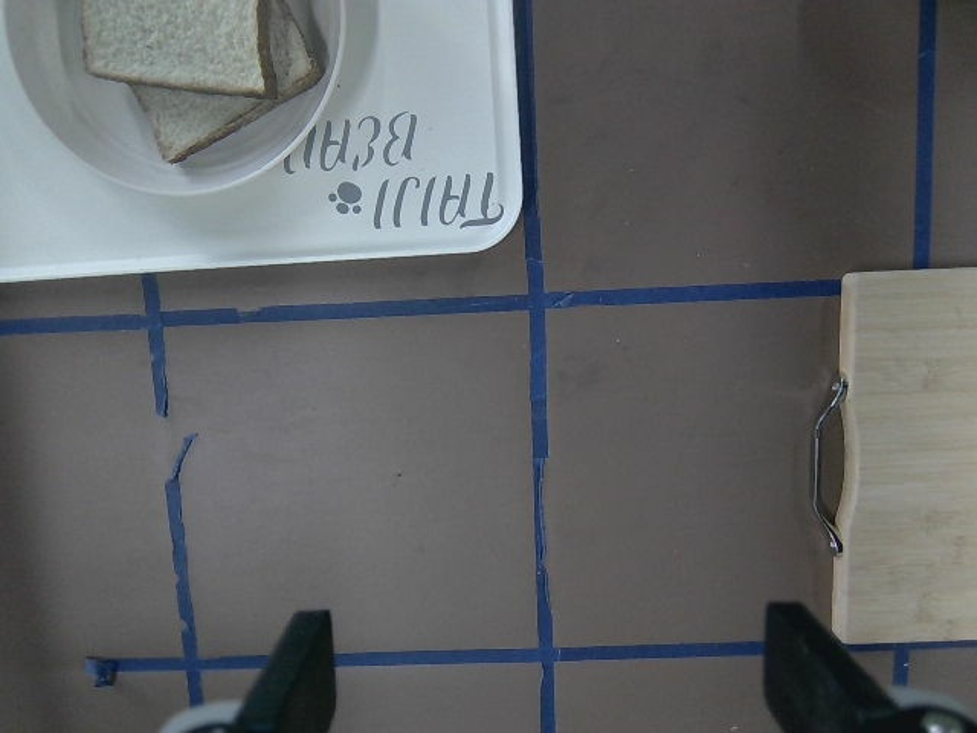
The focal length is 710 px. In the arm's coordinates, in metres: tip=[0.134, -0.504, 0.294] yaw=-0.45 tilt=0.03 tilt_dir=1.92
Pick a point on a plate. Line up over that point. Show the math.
Plate: at (93, 113)
Going straight down, the gripper lands at: (525, 420)
Error right in the image ≈ -0.261 m
Error up in the image ≈ 0.198 m
Image right, in the arm's axes = (cos(yaw), sin(yaw)) = (cos(-0.45), sin(-0.45)) = (0.900, -0.435)
Image up, in the arm's axes = (-sin(yaw), cos(yaw)) = (0.435, 0.900)
Move = error right × image right + error up × image up = -0.261 × (0.900, -0.435) + 0.198 × (0.435, 0.900) = (-0.149, 0.292) m
New position = tip + move = (0.134, -0.504) + (-0.149, 0.292) = (-0.015, -0.212) m
Distance to move = √((-0.149)² + 0.292²) = 0.328 m
Lined up before the move (within 0.02 m)? 0.328 ≥ 0.02, so no
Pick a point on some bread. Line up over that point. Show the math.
Bread: at (177, 45)
Going straight down, the gripper lands at: (525, 420)
Error right in the image ≈ -0.190 m
Error up in the image ≈ 0.225 m
Image right, in the arm's axes = (cos(yaw), sin(yaw)) = (cos(-0.45), sin(-0.45)) = (0.900, -0.435)
Image up, in the arm's axes = (-sin(yaw), cos(yaw)) = (0.435, 0.900)
Move = error right × image right + error up × image up = -0.190 × (0.900, -0.435) + 0.225 × (0.435, 0.900) = (-0.073, 0.285) m
New position = tip + move = (0.134, -0.504) + (-0.073, 0.285) = (0.061, -0.219) m
Distance to move = √((-0.073)² + 0.285²) = 0.294 m
Lined up before the move (within 0.02 m)? 0.294 ≥ 0.02, so no
